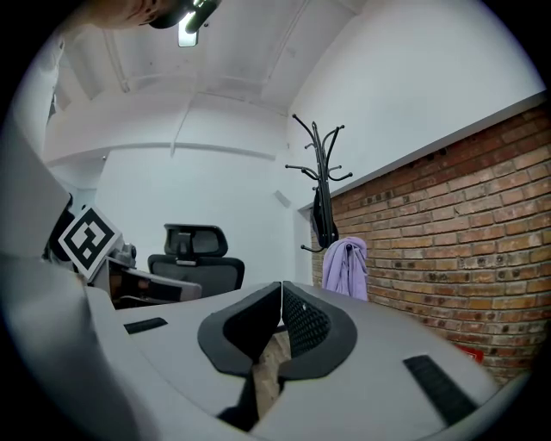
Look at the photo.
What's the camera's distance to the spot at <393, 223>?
About 23.4 in
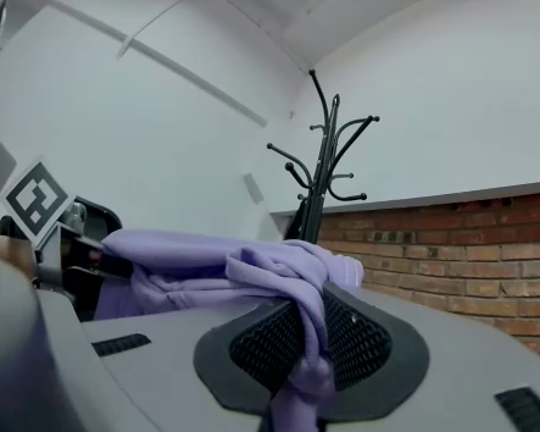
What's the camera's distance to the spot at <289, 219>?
About 52.8 in
